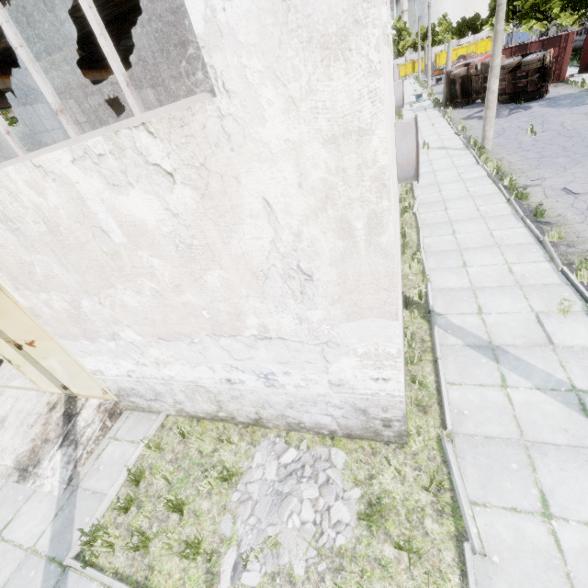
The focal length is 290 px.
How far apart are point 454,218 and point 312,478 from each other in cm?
987

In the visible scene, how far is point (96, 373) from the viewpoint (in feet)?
20.9

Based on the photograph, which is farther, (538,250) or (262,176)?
(538,250)

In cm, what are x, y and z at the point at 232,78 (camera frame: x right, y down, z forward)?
(-48, -168, 229)

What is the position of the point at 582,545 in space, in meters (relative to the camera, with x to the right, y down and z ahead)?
(3.51, 3.06, 3.58)

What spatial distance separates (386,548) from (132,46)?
92.0ft

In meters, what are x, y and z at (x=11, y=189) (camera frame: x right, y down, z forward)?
(-3.49, -1.29, 3.63)

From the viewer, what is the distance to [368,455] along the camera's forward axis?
5012mm

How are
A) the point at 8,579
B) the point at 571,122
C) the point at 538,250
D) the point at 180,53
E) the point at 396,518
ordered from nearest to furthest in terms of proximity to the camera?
1. the point at 396,518
2. the point at 8,579
3. the point at 538,250
4. the point at 571,122
5. the point at 180,53

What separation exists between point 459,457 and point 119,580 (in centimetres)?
558

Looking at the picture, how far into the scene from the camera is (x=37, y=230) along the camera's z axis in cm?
398

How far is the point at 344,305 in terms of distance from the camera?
342cm

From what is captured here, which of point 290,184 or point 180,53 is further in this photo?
point 180,53

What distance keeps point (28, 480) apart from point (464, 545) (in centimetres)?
833

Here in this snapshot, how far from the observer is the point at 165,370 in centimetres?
550

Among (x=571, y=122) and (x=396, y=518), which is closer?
(x=396, y=518)

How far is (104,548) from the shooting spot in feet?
15.9

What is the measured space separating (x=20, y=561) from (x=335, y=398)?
616cm

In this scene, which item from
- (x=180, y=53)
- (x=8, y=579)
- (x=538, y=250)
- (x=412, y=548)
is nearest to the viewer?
(x=412, y=548)

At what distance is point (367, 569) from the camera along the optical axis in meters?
3.89

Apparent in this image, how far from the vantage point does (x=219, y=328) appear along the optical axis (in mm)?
4297

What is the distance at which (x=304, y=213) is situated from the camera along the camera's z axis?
2.84m

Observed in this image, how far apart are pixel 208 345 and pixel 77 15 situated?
17384 mm
